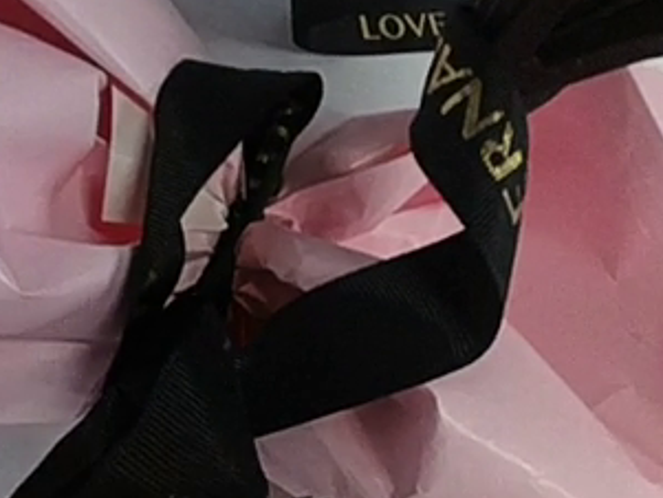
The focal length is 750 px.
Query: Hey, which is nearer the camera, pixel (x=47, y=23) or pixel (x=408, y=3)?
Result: Pixel (x=47, y=23) is in front.
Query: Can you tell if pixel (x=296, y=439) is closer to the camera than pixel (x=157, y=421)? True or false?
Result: False.
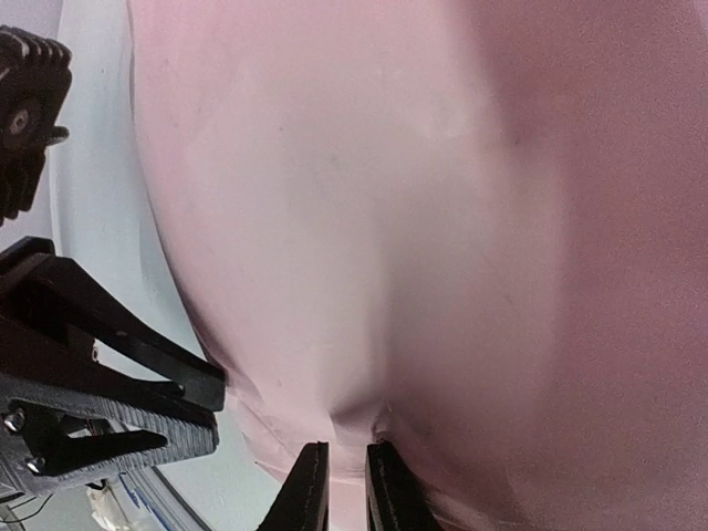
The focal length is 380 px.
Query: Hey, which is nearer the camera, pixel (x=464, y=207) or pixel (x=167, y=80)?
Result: Pixel (x=464, y=207) is in front.
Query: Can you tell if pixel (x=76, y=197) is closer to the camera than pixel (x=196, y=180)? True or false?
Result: False.
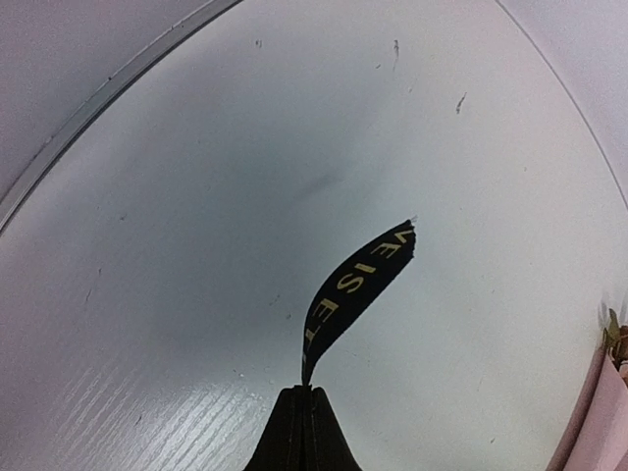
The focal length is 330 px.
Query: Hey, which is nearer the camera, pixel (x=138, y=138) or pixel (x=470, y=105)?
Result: Pixel (x=138, y=138) is in front.
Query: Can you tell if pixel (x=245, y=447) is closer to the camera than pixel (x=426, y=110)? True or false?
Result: True.
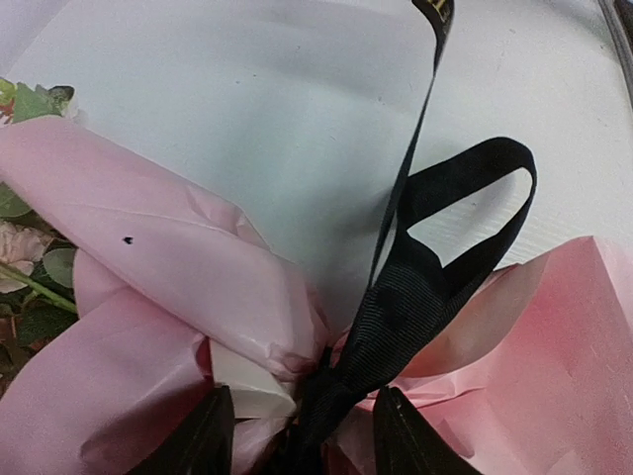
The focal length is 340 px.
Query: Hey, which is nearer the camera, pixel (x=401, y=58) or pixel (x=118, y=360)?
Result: Pixel (x=118, y=360) is in front.
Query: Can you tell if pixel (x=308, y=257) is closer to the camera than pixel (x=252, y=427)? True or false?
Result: False.
